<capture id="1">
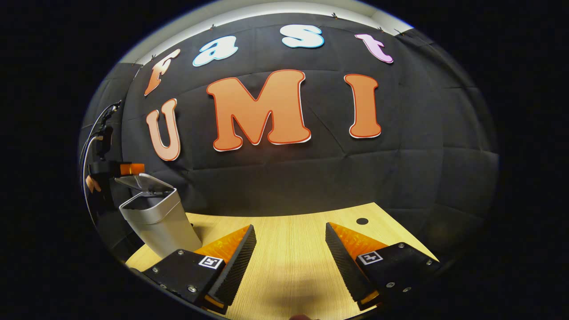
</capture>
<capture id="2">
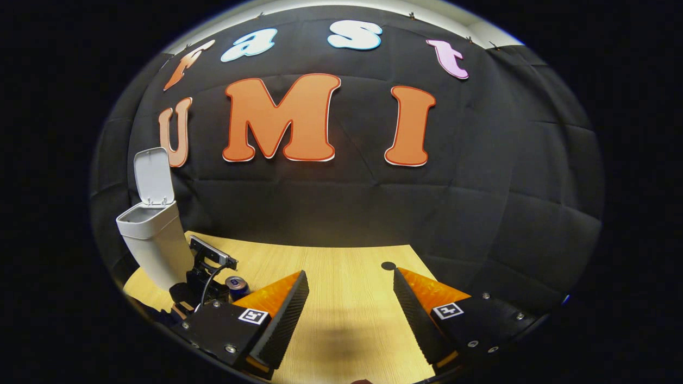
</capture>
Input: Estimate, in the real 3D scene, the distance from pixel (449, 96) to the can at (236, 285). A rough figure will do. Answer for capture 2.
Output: 1002 mm.
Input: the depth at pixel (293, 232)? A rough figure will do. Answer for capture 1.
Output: 546 mm.
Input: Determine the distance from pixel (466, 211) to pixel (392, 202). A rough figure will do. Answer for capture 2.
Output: 384 mm.
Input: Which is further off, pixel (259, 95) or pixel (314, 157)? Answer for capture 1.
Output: Pixel (314, 157).
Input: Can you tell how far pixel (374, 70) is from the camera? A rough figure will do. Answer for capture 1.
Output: 429 mm.
